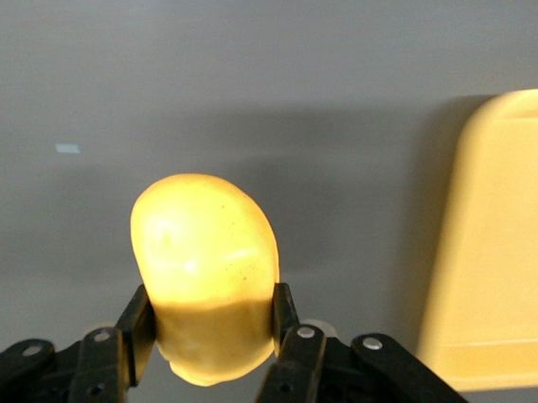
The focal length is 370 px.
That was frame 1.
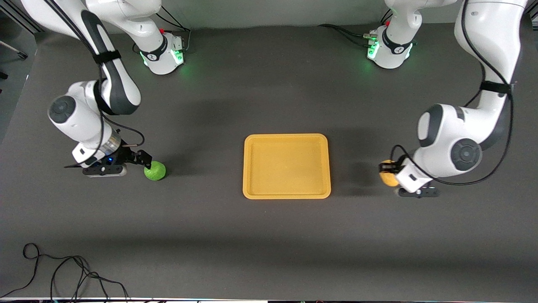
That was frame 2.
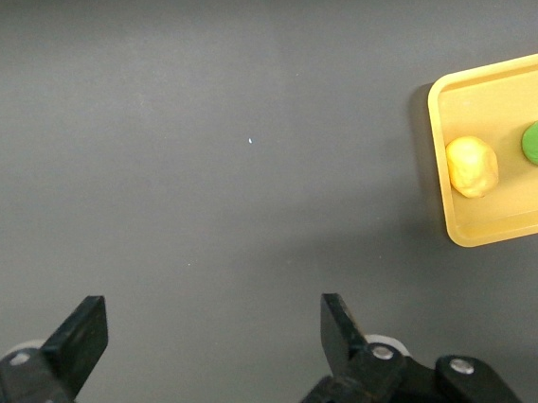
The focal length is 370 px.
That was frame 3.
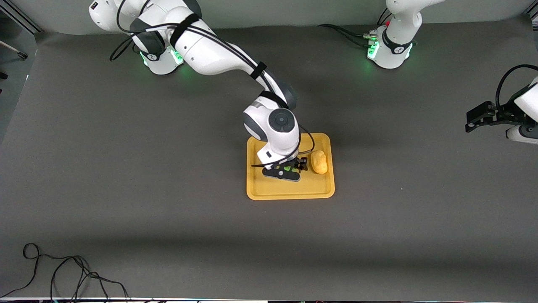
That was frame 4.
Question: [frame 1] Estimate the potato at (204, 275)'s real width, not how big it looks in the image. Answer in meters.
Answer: 0.052 metres

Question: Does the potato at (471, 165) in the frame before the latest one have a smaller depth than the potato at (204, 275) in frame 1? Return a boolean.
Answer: False

